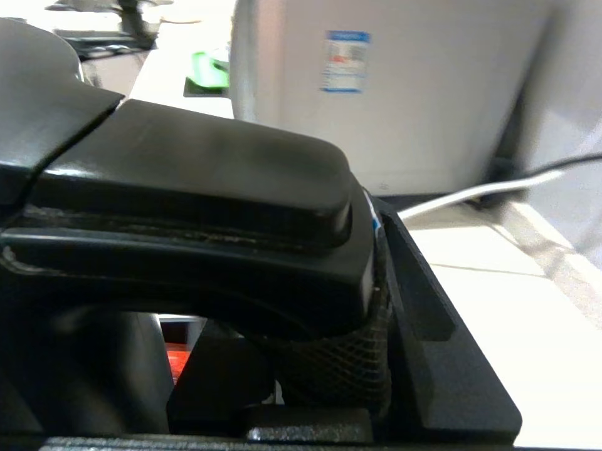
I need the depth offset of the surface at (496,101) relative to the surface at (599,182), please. 8.0 centimetres
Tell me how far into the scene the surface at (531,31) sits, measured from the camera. 49.8 centimetres
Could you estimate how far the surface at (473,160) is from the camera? 60.9 centimetres
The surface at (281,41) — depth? 42.5 centimetres
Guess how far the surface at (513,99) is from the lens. 55.6 centimetres
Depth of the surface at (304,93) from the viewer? 47.1 centimetres
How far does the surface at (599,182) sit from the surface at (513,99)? 16.1 centimetres
